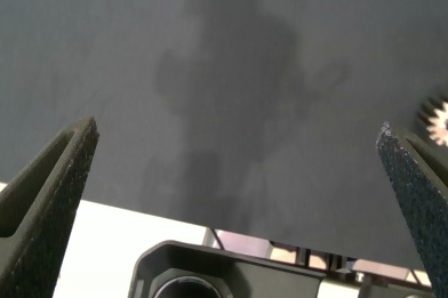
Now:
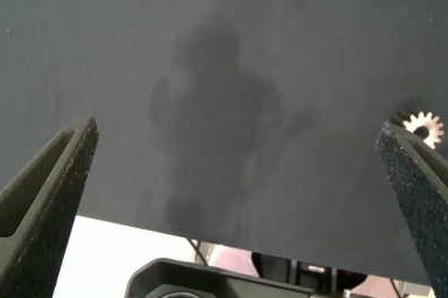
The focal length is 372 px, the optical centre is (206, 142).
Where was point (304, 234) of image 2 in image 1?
[318, 223]
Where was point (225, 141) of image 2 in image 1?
[236, 126]
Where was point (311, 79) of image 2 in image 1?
[333, 59]
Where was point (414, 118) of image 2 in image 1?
out of view
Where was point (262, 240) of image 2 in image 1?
[273, 228]
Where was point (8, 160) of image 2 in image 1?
[6, 144]
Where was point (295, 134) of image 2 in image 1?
[313, 119]
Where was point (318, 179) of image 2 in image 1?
[336, 168]
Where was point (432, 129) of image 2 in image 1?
out of view
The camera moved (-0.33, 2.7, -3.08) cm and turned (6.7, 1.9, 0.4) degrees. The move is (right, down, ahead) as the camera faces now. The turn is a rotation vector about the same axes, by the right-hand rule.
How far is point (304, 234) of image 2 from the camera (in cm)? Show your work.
In image 1: (318, 223)
Lens distortion: small
With the camera's turn undone = (318, 223) rotated by (-6.7, -1.9, -0.4) degrees = (309, 268)
Shift in y = 268 - 234 = 34 px
Pixels from centre = 268 - 142 = 126 px
Depth = (focal length * move down - pixels from centre * move ahead) / shift = (372 * 2.7 - 126 * (-3.08)) / 34 = (1004.4 - (-388.08)) / 34 = 1392.48 / 34 = 41.0 cm
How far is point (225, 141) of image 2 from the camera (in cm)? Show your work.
In image 1: (236, 126)
Lens distortion: small
With the camera's turn undone = (236, 126) rotated by (-6.7, -1.9, -0.4) degrees = (224, 169)
Shift in y = 169 - 141 = 28 px
Pixels from centre = 169 - 142 = 27 px
Depth = (focal length * move down - pixels from centre * move ahead) / shift = (372 * 2.7 - 27 * (-3.08)) / 28 = (1004.4 - (-83.16)) / 28 = 1087.56 / 28 = 38.8 cm
